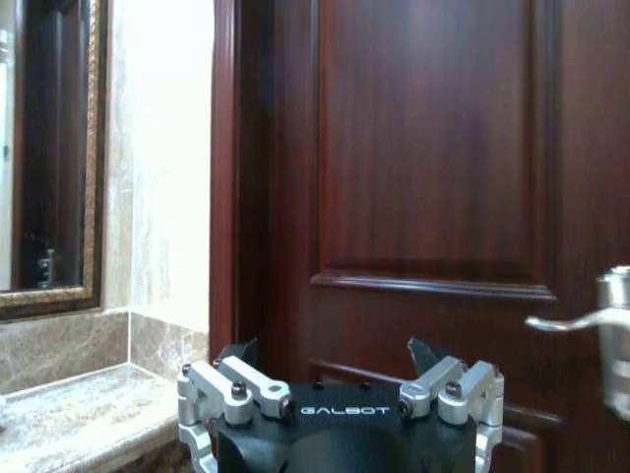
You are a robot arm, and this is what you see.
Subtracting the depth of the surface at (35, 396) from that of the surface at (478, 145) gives -0.19 m.
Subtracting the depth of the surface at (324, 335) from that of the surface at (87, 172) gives 0.15 m.
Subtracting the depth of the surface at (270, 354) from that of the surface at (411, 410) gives -0.65 m.
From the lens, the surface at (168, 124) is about 0.91 m away.
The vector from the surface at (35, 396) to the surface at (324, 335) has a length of 0.67 m.
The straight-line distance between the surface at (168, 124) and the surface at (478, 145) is 0.79 m.
